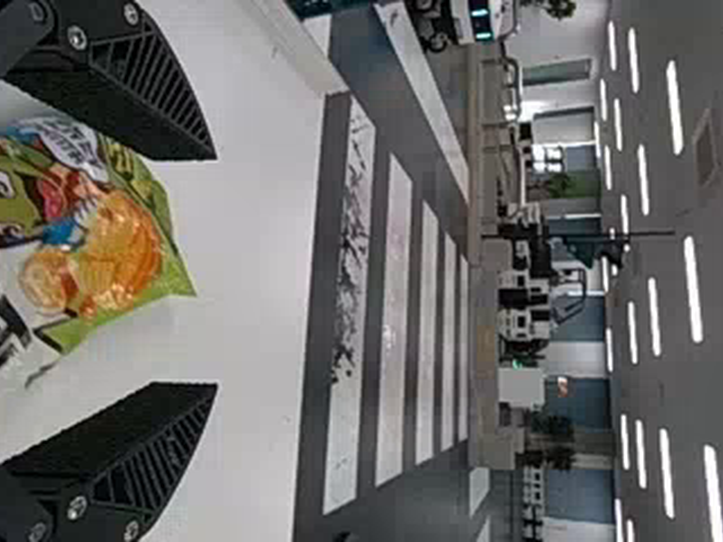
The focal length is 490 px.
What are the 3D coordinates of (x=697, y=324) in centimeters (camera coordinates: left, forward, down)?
(-386.3, 543.7, 61.2)

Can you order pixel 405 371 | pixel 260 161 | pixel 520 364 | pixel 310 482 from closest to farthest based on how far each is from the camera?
pixel 260 161, pixel 310 482, pixel 405 371, pixel 520 364

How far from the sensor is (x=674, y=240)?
6.447m

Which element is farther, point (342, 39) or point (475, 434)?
point (475, 434)

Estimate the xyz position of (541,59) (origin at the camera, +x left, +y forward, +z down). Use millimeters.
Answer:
(-4763, 12717, -5613)

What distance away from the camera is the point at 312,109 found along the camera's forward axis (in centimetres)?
71.3

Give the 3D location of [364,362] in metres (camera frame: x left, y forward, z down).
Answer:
(-0.023, 2.926, 0.544)

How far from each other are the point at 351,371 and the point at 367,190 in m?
1.101

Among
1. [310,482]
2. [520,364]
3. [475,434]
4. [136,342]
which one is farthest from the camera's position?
[520,364]

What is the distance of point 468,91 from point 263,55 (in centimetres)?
697.3

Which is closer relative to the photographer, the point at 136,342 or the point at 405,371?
the point at 136,342

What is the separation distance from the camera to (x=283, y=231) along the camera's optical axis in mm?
626

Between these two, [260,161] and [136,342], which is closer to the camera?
[136,342]

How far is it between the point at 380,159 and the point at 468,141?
3959 mm

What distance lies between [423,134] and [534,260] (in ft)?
20.157

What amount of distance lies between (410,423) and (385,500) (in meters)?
0.693

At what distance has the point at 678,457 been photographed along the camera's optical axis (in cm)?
650.7

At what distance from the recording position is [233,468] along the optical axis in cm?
51.7

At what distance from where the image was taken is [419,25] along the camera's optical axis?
4453mm

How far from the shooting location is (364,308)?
2.951 m

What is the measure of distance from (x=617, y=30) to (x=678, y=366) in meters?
7.536

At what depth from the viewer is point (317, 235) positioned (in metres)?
2.395

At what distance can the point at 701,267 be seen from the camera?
5334 millimetres
